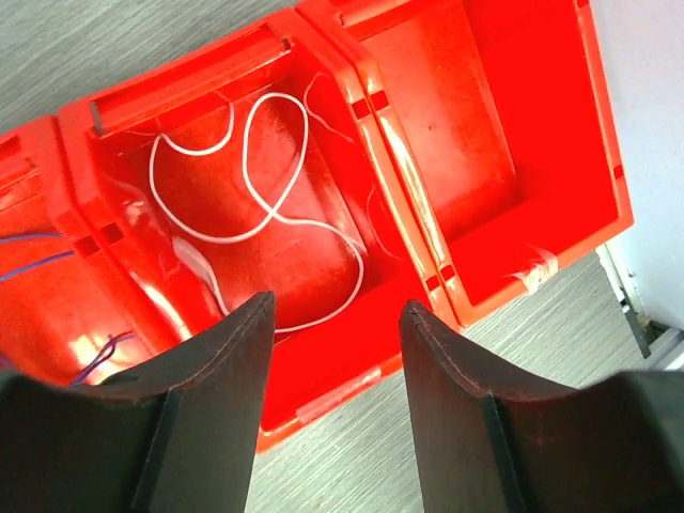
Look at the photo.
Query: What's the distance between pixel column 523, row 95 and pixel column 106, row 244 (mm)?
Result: 235
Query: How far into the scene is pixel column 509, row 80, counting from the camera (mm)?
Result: 251
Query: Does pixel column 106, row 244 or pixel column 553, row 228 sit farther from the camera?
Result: pixel column 553, row 228
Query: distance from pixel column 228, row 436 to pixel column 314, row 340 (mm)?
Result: 162
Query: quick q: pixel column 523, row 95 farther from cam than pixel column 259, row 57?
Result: Yep
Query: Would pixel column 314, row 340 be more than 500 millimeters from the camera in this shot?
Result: Nope
